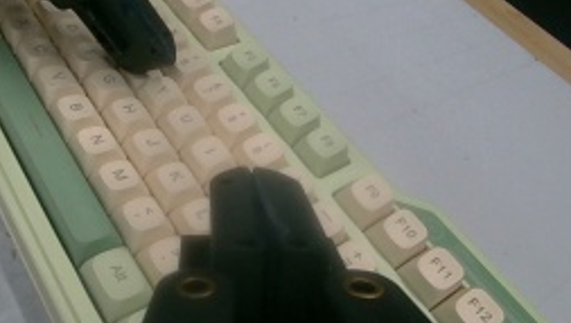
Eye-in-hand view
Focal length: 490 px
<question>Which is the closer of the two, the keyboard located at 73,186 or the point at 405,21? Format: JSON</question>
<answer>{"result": "keyboard located at 73,186"}</answer>
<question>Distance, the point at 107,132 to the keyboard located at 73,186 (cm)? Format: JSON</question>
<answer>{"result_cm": 3}</answer>
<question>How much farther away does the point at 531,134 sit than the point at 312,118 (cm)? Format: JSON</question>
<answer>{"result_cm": 12}</answer>
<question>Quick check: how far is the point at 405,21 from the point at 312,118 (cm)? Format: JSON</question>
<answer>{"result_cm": 20}</answer>
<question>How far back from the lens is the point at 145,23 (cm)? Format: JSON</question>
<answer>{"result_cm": 20}</answer>
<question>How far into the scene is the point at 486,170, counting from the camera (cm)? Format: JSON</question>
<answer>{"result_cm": 30}</answer>
